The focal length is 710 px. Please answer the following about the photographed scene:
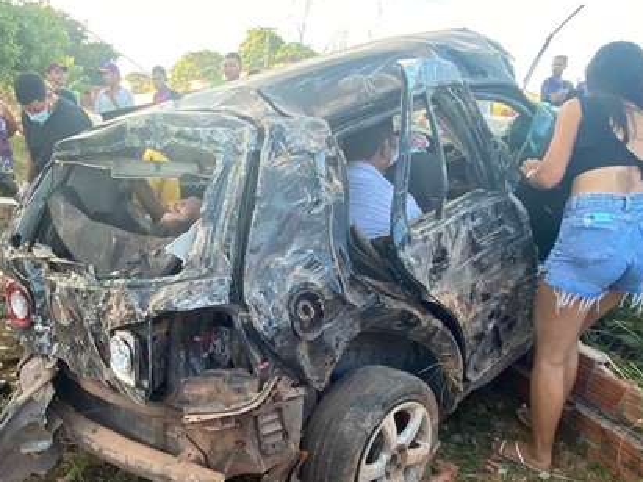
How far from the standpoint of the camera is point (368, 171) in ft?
10.2

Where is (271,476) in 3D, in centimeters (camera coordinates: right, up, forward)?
(-19, -89, 255)

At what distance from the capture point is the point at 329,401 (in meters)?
2.70

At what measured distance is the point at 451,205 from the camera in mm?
3290

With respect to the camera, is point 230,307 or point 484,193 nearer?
point 230,307

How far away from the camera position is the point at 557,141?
3.34 metres

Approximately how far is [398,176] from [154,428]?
1383 mm

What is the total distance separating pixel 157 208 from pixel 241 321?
1.00m

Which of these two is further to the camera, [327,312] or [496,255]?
[496,255]

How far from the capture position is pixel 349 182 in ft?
9.90

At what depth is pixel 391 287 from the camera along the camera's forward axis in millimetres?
2880

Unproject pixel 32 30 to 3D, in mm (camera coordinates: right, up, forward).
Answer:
(-10089, 7112, 25160)

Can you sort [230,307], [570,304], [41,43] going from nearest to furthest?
[230,307], [570,304], [41,43]

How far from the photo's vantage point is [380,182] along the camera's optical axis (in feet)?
10.1

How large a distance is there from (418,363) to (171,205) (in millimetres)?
1318

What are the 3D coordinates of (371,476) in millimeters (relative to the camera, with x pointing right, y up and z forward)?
(195, -933, 2719)

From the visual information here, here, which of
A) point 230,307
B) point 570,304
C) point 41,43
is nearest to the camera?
point 230,307

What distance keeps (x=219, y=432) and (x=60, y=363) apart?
0.76 m

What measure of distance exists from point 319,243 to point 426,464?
111 cm

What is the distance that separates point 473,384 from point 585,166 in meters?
1.05

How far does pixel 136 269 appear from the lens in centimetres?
252

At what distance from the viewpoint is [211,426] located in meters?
2.36
